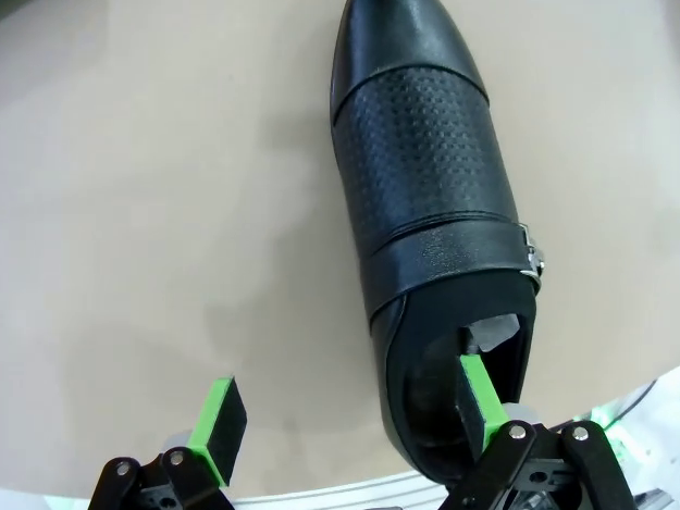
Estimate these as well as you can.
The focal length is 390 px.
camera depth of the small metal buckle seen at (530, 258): 154 mm.
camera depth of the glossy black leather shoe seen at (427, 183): 153 mm.
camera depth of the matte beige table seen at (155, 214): 207 mm.
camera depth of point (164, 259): 213 mm.
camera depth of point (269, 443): 249 mm.
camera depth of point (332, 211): 218 mm.
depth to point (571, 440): 81 mm.
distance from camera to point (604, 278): 250 mm.
